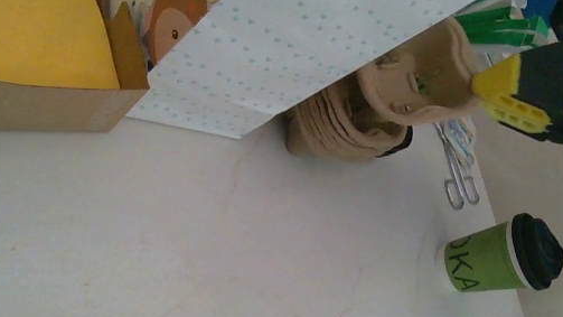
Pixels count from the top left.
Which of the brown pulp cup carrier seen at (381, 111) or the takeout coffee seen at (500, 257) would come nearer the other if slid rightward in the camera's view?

The brown pulp cup carrier.

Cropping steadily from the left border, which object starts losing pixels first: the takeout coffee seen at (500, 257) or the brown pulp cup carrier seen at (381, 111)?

The brown pulp cup carrier.

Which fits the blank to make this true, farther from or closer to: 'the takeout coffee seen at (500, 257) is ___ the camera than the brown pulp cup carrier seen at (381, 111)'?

Farther from.

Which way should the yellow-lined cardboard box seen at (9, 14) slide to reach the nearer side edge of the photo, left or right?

Left.

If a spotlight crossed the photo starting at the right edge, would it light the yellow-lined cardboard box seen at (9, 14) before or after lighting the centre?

After.

